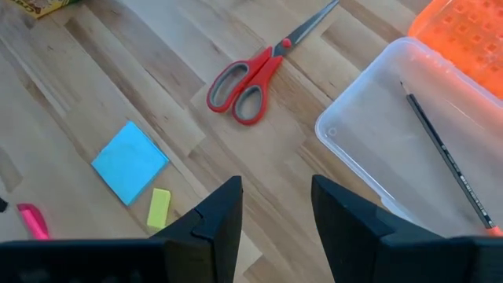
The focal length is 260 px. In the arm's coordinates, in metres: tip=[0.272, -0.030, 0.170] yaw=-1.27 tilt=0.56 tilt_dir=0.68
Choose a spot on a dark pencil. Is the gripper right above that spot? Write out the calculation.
Dark pencil: at (490, 225)
Spot straight below the gripper: (303, 184)
Gap right in the picture ~ 0.178 m
Gap up in the picture ~ -0.038 m
Picture right, in the arm's axes = (cos(yaw), sin(yaw)) = (cos(-1.27), sin(-1.27)) = (0.296, -0.955)
Picture up, in the arm's axes = (-sin(yaw), cos(yaw)) = (0.955, 0.296)
Move = gap right * picture right + gap up * picture up = 0.178 * (0.296, -0.955) + (-0.038) * (0.955, 0.296) = (0.016, -0.181) m
Goal = tip + move = (0.272, -0.030) + (0.016, -0.181) = (0.288, -0.211) m
Distance to move = sqrt(0.016**2 + (-0.181)**2) = 0.182 m
Lined up (within 0.02 m)? 0.182 >= 0.02, so no
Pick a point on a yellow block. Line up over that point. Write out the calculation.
Yellow block: at (161, 196)
Spot straight below the gripper: (303, 184)
Gap right in the picture ~ -0.166 m
Gap up in the picture ~ -0.015 m
Picture right, in the arm's axes = (cos(yaw), sin(yaw)) = (cos(-1.27), sin(-1.27)) = (0.296, -0.955)
Picture up, in the arm's axes = (-sin(yaw), cos(yaw)) = (0.955, 0.296)
Move = gap right * picture right + gap up * picture up = -0.166 * (0.296, -0.955) + (-0.015) * (0.955, 0.296) = (-0.063, 0.154) m
Goal = tip + move = (0.272, -0.030) + (-0.063, 0.154) = (0.209, 0.124) m
Distance to move = sqrt((-0.063)**2 + 0.154**2) = 0.166 m
Lined up before moving (within 0.02 m)? 0.166 >= 0.02, so no
